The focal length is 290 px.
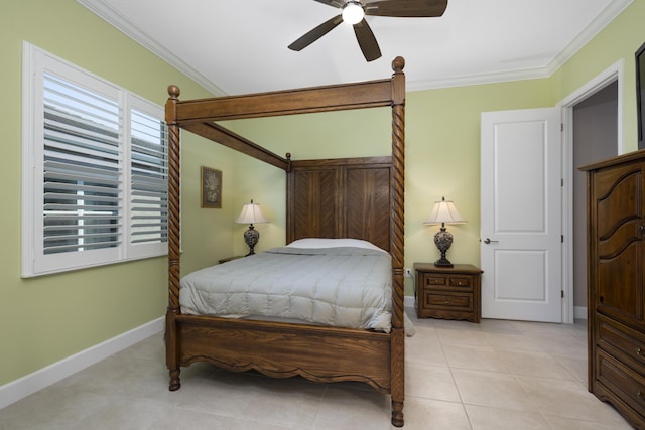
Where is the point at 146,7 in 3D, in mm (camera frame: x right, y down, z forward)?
(-1406, -1660, 2324)

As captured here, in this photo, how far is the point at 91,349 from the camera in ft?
7.35

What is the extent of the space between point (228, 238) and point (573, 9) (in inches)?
171

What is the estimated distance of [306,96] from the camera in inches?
66.3

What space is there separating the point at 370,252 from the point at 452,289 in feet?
3.17

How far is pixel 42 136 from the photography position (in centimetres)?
192

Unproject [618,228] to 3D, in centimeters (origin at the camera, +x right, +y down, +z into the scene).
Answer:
(165, 7, 162)

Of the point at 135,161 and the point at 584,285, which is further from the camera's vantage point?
the point at 584,285

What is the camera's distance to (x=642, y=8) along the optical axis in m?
2.11

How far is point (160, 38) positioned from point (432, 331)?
151 inches

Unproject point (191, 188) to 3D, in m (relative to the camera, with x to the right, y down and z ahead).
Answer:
(-1.53, -0.31, 3.40)

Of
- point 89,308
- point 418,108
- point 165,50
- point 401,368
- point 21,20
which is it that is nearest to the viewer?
point 401,368

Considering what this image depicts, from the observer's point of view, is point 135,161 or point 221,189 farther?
point 221,189

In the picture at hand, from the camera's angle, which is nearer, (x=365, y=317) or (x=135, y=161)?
(x=365, y=317)

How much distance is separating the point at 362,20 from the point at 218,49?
1.70 metres

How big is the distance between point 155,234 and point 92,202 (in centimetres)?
68

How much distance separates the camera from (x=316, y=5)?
2.29 meters

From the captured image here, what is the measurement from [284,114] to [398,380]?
163 centimetres

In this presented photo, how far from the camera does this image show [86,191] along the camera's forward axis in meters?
2.20

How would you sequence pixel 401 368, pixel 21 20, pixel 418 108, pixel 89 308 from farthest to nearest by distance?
pixel 418 108 → pixel 89 308 → pixel 21 20 → pixel 401 368

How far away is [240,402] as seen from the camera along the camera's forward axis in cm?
179

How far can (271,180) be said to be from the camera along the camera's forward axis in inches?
165

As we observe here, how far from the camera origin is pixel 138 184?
2.63 m
